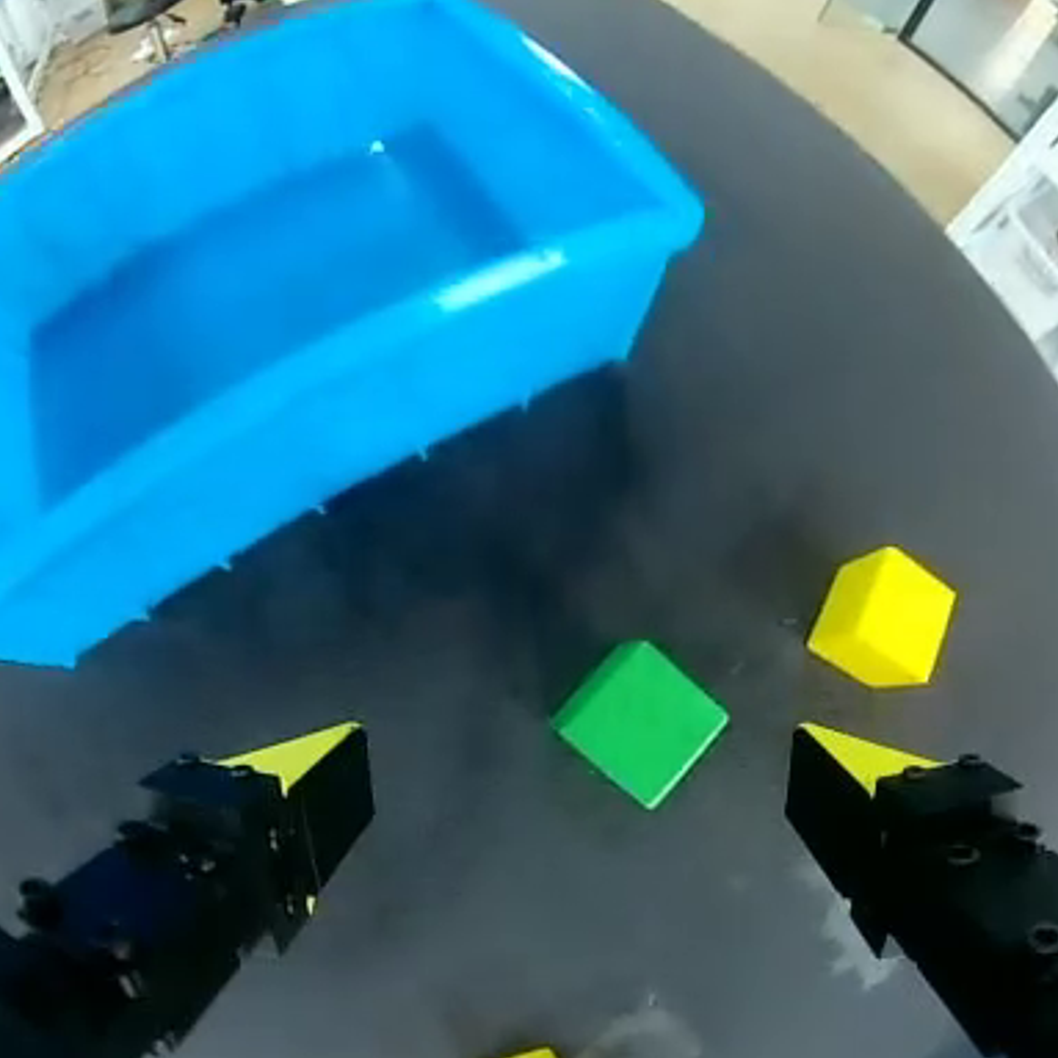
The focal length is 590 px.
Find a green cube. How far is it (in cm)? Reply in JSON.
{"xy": [642, 716], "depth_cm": 13.0}
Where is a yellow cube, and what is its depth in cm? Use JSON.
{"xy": [888, 611], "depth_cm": 14.7}
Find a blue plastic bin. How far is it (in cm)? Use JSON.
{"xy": [366, 225], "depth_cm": 18.6}
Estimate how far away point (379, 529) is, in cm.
15.9
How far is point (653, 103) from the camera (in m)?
0.225
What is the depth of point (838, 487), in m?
0.183
